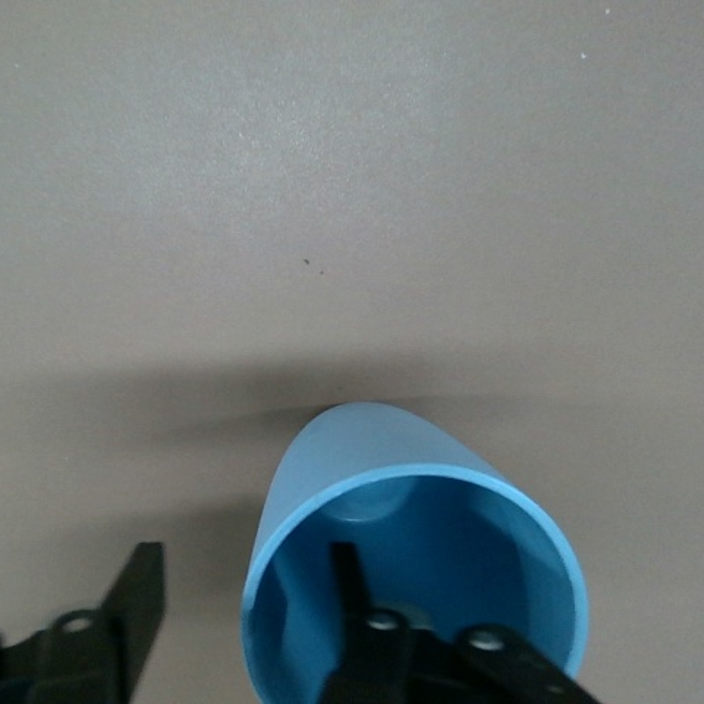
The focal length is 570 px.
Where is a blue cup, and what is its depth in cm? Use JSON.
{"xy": [459, 550], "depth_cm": 18.7}
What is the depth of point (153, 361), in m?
0.220
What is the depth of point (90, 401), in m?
0.223
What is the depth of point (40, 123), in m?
0.205
